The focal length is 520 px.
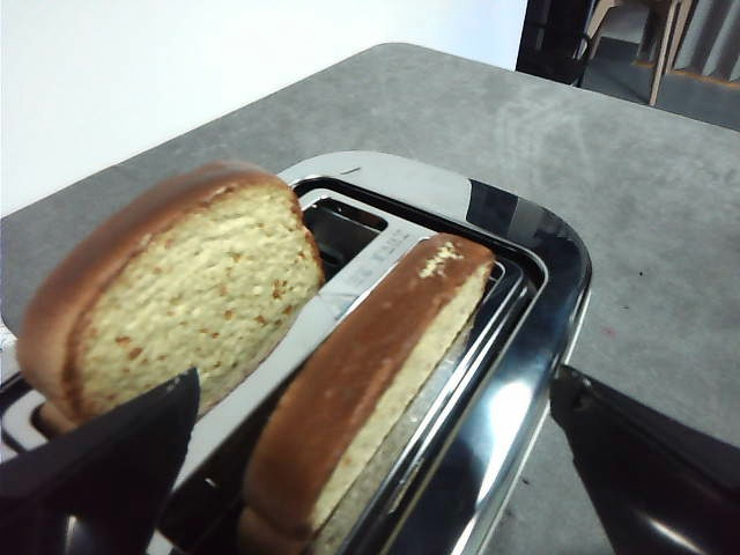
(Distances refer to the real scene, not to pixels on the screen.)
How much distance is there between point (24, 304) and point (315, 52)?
551 millimetres

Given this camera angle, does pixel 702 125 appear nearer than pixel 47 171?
No

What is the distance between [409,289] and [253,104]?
2.189ft

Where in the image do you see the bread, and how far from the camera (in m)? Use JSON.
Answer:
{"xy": [185, 312], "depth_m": 0.165}

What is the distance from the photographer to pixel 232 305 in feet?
0.59

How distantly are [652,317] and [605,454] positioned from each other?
37.8cm

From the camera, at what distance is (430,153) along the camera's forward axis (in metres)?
0.64

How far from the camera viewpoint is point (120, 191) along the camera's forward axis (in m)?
0.56

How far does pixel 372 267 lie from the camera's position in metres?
0.20

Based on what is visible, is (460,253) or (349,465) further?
(460,253)

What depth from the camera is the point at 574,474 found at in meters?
0.33

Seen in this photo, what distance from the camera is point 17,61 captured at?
0.48m

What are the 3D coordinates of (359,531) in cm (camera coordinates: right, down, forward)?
(-0.5, 6.2, 12.9)

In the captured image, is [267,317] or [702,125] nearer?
[267,317]

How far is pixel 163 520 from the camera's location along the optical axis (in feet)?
0.43

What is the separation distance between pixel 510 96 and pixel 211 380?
0.70 metres

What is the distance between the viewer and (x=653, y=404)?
377 millimetres

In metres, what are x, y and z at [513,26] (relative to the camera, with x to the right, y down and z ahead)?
(0.357, -0.667, 1.394)
